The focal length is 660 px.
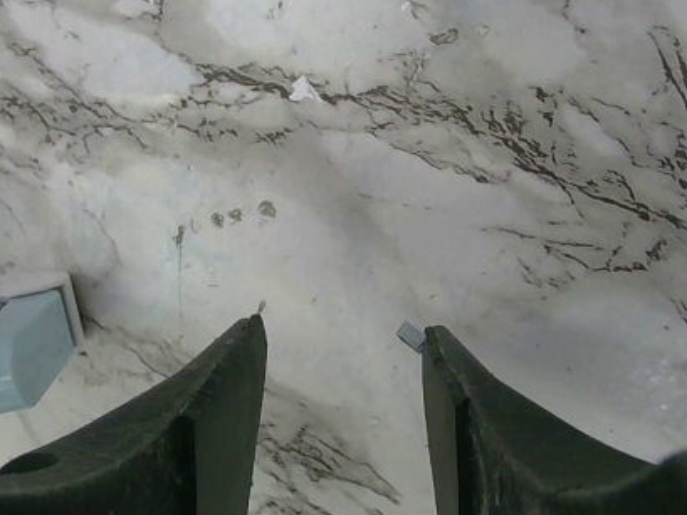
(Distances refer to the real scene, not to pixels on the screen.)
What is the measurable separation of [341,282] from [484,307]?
0.142 ft

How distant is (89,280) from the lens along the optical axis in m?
0.24

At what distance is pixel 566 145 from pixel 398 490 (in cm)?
12.0

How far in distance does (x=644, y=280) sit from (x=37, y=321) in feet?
0.55

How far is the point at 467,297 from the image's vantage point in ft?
0.60

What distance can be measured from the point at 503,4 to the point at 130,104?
120mm

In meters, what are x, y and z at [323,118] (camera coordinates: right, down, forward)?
(-0.006, -0.040, 0.188)

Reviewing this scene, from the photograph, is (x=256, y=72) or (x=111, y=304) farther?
(x=111, y=304)

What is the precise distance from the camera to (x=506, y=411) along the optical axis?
92mm

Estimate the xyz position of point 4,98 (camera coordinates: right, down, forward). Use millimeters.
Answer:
(-119, -56, 234)

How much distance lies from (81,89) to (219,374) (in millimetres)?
147

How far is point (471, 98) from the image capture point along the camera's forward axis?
0.17 metres

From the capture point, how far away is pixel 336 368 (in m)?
0.21

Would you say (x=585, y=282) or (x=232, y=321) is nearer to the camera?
(x=585, y=282)

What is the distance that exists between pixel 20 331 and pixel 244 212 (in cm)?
7.1

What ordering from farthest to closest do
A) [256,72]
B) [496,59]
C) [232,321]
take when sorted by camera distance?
[232,321] > [256,72] > [496,59]

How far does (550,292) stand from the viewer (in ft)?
0.57

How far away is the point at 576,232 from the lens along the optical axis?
168 millimetres

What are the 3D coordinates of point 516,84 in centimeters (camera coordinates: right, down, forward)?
(4.4, -4.4, 16.4)

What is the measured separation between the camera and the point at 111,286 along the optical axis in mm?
237

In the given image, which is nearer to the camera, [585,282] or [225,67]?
[585,282]

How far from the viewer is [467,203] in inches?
6.99

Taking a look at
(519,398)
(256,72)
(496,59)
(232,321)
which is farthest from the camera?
(232,321)
